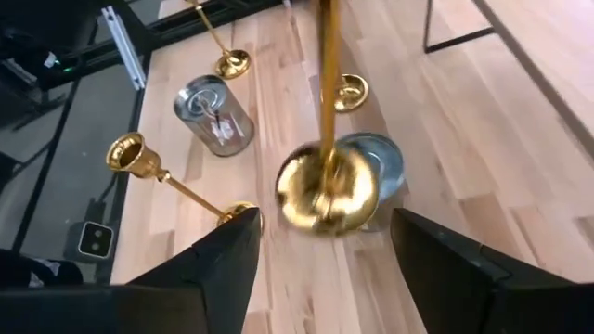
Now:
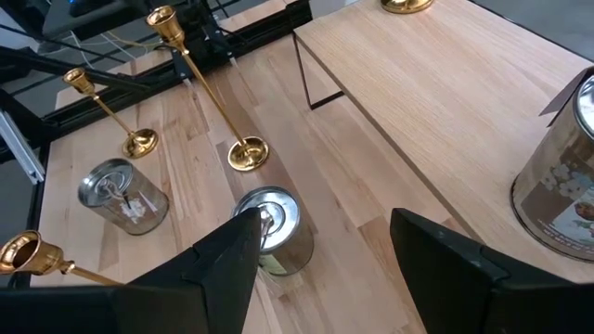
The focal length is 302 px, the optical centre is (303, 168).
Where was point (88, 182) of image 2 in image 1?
[184, 95]
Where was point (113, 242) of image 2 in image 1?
[198, 159]
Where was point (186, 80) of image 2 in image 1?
[286, 1]
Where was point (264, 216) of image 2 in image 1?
[360, 165]
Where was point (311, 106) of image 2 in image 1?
[427, 48]
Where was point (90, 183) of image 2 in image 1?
[185, 96]
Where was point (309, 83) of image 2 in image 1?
[432, 20]
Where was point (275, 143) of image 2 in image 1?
[375, 85]
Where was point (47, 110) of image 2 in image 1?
[152, 19]
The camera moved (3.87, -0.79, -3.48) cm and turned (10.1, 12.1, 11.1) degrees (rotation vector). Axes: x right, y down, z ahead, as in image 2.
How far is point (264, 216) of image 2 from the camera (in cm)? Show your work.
Match in image 1: (360, 165)
Lens distortion: small
Corrected for the turn = (360, 165) rotated by (-10.1, -12.1, -11.1) degrees = (300, 213)
Parallax in x = 300 - 264 = 36 px
Pixels from centre = 300 - 303 = -3 px
Depth = (focal length * move right - pixels from centre * move ahead) / parallax = (302 * 3.87 - (-3) * (-3.48)) / 36 = (1168.74 - 10.44) / 36 = 1158.3 / 36 = 32.2 cm
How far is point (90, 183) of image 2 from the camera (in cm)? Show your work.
Match in image 1: (185, 96)
Lens distortion: small
Corrected for the turn = (185, 96) rotated by (-10.1, -12.1, -11.1) degrees = (99, 178)
Parallax in x = 99 - 90 = 9 px, too small to triangulate
Depth ≈ 39.6 cm
